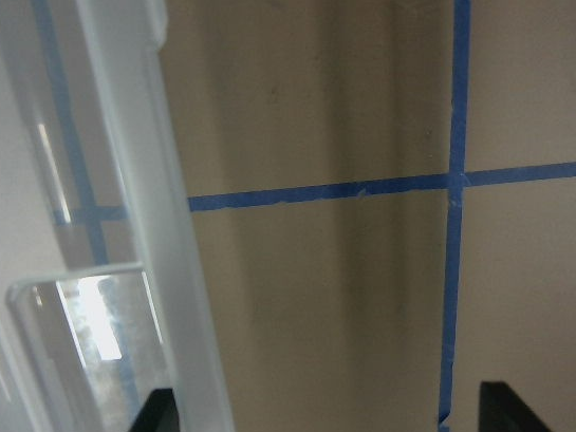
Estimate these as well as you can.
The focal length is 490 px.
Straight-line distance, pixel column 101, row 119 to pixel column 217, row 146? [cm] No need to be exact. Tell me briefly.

The distance separating pixel column 101, row 119 and pixel column 217, row 146 is roughly 7cm.

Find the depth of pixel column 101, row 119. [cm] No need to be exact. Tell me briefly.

In camera coordinates, pixel column 101, row 119 has a depth of 29cm.

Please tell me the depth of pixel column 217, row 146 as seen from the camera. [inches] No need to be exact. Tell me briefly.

The camera is separated from pixel column 217, row 146 by 12in.

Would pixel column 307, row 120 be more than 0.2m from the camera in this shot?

yes

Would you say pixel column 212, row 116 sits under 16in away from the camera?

yes

